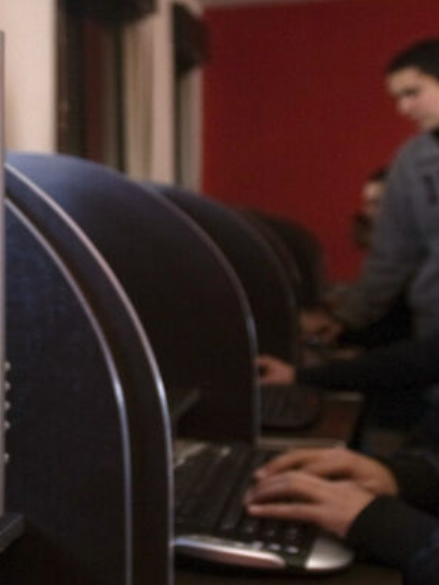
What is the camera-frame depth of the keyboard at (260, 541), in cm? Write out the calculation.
Edges: (172, 548), (350, 549)
Real size across the line of sight: about 19.7 cm
Size in pixels = sqrt((350 - 172)^2 + (549 - 548)^2) = 178 px
Focal length: about 760 px
Distance = focal length * real size / size in pixels = 760 * 19.7 / 178 = 84.1 cm
